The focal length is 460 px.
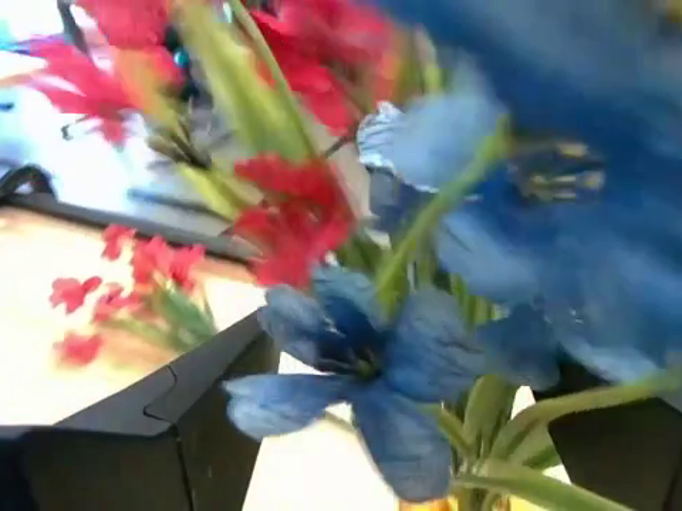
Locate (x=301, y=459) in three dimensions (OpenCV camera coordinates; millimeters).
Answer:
(-26, 139, 316)

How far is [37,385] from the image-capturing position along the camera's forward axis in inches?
15.36

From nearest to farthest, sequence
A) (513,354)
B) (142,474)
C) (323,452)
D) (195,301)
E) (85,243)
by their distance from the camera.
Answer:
(142,474)
(513,354)
(323,452)
(195,301)
(85,243)

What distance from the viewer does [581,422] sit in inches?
3.16

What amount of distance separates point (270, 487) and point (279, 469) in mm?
13

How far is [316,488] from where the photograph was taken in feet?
0.981

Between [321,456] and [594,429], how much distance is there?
269mm

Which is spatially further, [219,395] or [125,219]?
[125,219]

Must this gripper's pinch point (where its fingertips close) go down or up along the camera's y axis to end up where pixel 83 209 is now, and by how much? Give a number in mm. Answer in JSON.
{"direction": "up", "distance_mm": 77}

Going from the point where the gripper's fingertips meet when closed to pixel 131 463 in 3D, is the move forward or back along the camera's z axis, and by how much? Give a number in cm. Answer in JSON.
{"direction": "back", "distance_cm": 5.9}

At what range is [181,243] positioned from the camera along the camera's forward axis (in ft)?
1.681

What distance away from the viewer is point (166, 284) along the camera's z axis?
43.4 centimetres

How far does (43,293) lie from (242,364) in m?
0.500

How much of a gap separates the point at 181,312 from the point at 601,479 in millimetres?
388

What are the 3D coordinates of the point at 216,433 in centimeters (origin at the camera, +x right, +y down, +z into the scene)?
(-1.9, 2.7, 7.1)

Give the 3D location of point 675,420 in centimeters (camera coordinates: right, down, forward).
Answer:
(4.5, 2.2, 5.9)

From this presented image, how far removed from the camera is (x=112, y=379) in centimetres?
38.8

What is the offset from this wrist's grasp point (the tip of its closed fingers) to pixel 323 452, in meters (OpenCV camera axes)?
(-0.029, 0.117, 0.210)

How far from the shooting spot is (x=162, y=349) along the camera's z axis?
409mm

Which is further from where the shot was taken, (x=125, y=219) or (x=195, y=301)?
(x=125, y=219)

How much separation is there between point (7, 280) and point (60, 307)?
9.5cm

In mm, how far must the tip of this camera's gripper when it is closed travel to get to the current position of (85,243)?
552

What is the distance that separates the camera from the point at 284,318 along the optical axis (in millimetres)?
91

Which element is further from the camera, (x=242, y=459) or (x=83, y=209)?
(x=83, y=209)

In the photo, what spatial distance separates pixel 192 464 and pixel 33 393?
401mm

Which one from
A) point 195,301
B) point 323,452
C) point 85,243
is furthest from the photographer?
point 85,243

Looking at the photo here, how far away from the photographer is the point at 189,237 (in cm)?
51.8
